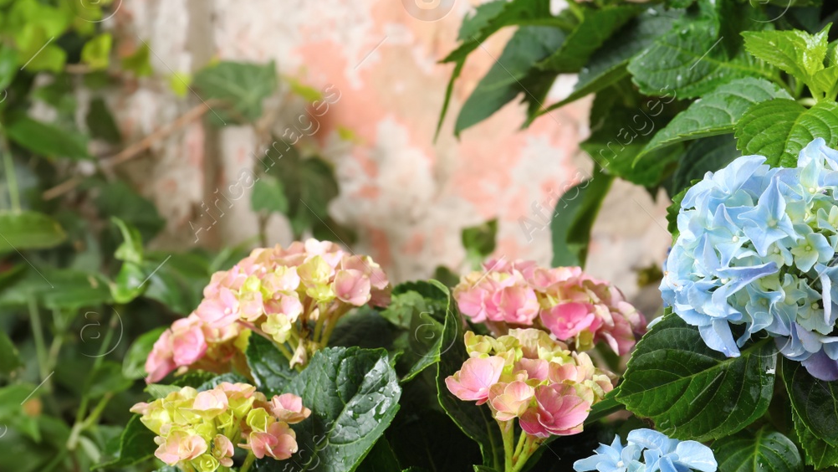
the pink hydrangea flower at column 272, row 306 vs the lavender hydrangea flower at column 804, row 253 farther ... the pink hydrangea flower
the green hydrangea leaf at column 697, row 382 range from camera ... 66.1 centimetres
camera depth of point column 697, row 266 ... 63.0 centimetres
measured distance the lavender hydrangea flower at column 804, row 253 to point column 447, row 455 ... 26.0 centimetres
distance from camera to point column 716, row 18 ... 81.9 centimetres
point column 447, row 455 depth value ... 75.7 centimetres
